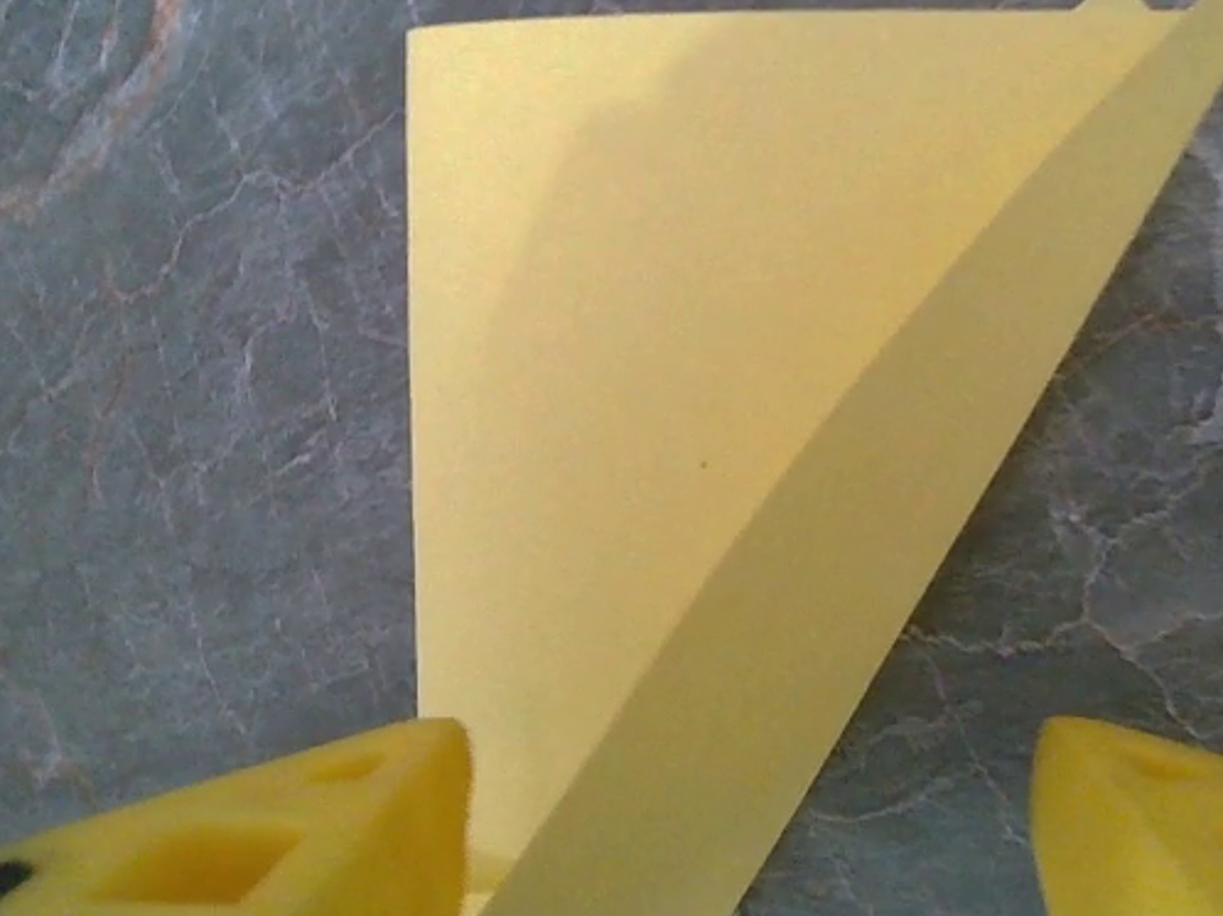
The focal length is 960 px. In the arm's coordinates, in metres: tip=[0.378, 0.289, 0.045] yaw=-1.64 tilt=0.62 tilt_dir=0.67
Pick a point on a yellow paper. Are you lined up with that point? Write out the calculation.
Yellow paper: pixel (755, 276)
Going straight down, the gripper lands at: (838, 699)
Gap right in the image: about -0.010 m
Gap up in the image: about 0.050 m
Image right, in the arm's axes = (cos(yaw), sin(yaw)) = (cos(-1.64), sin(-1.64)) = (-0.069, -0.998)
Image up, in the arm's axes = (-sin(yaw), cos(yaw)) = (0.998, -0.069)
Move = gap right * image right + gap up * image up = -0.010 * (-0.069, -0.998) + 0.050 * (0.998, -0.069) = (0.051, 0.007) m
Target = tip + move = (0.378, 0.289) + (0.051, 0.007) = (0.429, 0.296) m
Length of the move = sqrt(0.051^2 + 0.007^2) = 0.051 m
Lined up (within 0.02 m)? 0.051 >= 0.02, so no
